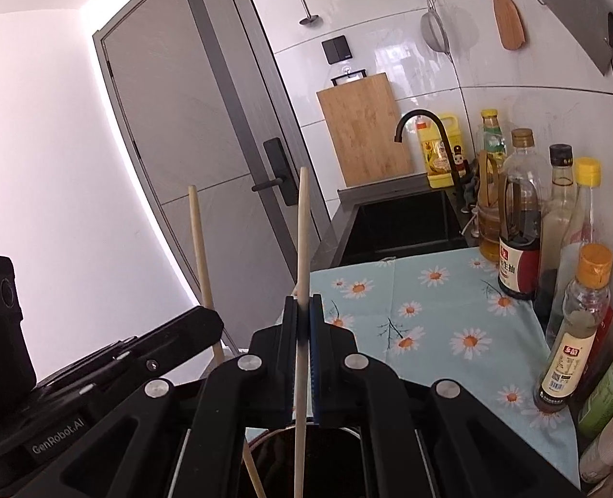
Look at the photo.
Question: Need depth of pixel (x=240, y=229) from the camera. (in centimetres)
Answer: 134.9 cm

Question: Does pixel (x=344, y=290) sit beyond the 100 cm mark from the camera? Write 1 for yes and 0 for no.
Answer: 0

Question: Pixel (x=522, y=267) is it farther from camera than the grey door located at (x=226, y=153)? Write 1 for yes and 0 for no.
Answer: 0

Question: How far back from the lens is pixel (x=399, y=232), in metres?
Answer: 0.999 m

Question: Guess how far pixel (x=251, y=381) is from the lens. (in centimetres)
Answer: 7.5 cm

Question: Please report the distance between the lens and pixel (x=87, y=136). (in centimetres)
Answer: 109.4 cm

